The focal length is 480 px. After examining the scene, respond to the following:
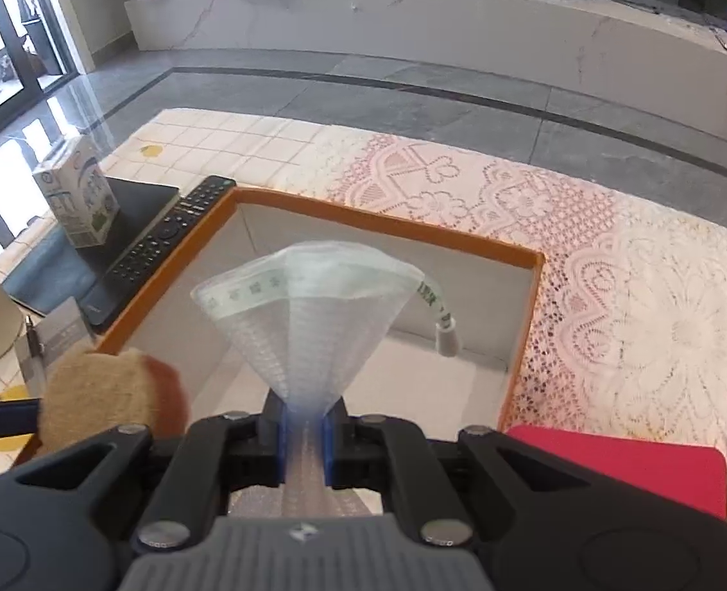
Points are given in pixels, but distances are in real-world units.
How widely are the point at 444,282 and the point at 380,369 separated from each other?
3.47 inches

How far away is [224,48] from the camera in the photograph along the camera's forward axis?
1.992 meters

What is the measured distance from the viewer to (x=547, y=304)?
1.272 feet

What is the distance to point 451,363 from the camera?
13.78 inches

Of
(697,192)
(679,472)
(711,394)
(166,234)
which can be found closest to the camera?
(679,472)

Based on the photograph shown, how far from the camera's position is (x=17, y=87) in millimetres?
1982

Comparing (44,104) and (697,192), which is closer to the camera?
(697,192)

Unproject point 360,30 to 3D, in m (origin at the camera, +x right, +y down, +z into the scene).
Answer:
(0.013, -1.024, 1.656)

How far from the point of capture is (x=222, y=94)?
5.434 ft

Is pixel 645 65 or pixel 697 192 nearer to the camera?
pixel 697 192

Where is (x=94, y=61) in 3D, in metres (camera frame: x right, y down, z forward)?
(-1.494, -1.336, 2.167)

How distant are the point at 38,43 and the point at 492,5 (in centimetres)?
250.6

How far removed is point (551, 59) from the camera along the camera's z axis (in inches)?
55.71

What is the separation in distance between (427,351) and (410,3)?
157.5cm

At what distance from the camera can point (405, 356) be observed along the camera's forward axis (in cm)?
35.8

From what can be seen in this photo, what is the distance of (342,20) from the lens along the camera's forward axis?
5.416 ft

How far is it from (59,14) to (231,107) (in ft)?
4.785
